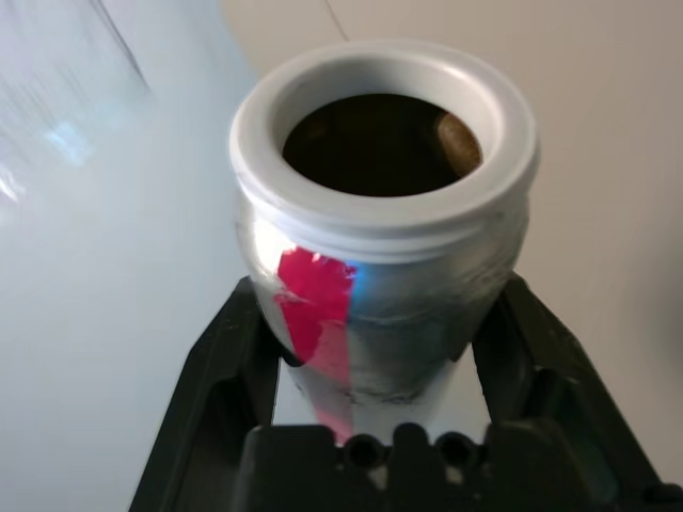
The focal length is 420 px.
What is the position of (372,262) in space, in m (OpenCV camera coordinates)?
(0.004, 0.001, 0.062)

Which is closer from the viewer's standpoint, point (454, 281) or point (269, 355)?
point (454, 281)

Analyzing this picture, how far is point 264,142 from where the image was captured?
0.068m

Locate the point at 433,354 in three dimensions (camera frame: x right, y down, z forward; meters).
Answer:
(0.018, 0.019, 0.083)

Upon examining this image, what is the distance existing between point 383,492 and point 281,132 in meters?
0.060

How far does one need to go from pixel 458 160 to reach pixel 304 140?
3.2 cm

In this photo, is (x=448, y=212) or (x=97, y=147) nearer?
(x=448, y=212)

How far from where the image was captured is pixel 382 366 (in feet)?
0.268

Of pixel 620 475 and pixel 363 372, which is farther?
pixel 363 372

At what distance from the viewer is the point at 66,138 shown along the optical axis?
16.15 inches

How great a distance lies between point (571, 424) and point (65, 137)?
1.583 feet

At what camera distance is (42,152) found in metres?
0.406

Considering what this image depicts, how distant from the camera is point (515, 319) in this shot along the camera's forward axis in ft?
0.285

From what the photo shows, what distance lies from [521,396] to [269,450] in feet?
0.165

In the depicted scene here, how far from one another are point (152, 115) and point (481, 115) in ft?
1.397

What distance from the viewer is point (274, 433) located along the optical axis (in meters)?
0.064

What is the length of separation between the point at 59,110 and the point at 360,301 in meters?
0.467

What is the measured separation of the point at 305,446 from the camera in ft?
0.202

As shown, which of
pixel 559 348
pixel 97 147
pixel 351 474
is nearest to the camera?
pixel 351 474

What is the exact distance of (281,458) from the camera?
0.197 ft

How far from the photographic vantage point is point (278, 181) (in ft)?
0.208

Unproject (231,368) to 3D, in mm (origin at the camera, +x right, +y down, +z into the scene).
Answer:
(-21, 21, 80)

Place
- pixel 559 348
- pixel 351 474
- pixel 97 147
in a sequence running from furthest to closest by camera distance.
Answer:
pixel 97 147 > pixel 559 348 > pixel 351 474
